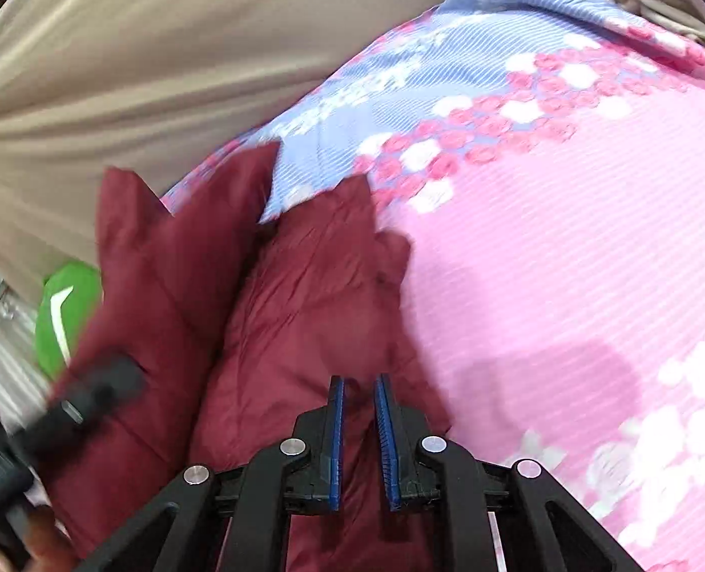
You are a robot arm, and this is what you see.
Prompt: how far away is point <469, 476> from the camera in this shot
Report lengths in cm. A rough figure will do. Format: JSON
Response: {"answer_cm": 6}

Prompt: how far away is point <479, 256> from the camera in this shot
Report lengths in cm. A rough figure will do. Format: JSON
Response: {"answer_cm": 19}

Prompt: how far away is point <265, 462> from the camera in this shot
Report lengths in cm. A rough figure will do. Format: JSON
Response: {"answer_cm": 7}

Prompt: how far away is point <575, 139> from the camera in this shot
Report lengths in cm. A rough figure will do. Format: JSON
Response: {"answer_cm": 18}

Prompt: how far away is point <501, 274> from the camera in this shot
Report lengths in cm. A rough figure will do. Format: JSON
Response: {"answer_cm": 17}

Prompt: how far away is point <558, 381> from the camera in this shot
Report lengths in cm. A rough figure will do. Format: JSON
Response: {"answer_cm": 13}

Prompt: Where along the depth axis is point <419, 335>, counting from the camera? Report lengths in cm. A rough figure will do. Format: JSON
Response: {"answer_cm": 18}

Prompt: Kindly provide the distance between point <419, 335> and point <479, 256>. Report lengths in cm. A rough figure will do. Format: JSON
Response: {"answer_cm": 6}

